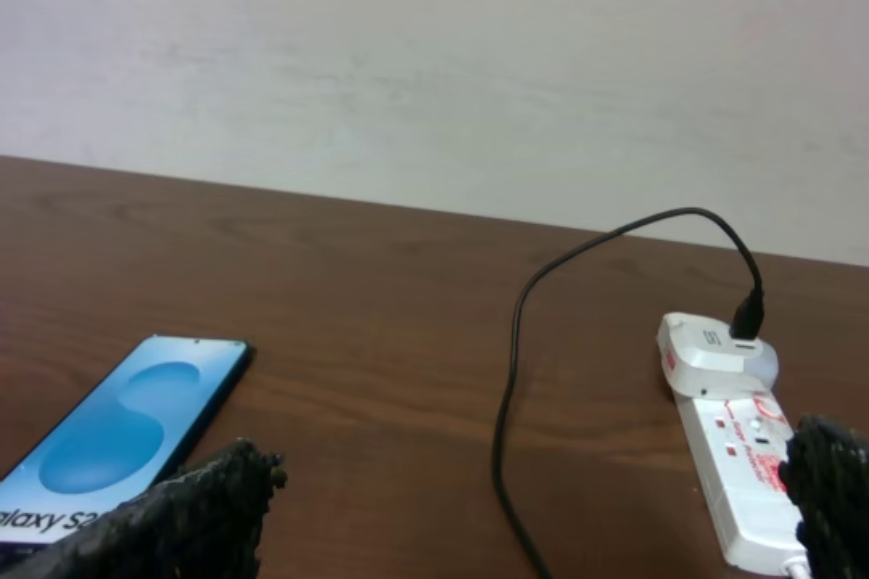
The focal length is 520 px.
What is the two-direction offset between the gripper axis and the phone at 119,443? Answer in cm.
Left: 21.6 cm; down: 12.6 cm

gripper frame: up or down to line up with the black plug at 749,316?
Down

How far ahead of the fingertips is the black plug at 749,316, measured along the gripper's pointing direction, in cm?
23.2 cm

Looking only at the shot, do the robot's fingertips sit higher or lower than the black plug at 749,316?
Lower

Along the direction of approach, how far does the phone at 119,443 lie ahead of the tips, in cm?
15.1 cm

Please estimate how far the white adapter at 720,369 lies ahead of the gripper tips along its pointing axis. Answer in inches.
8.3 in

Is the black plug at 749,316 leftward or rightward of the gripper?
Right

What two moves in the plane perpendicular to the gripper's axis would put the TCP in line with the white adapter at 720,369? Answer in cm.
Right: 13.3 cm; down: 11.5 cm

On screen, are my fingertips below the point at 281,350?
Yes

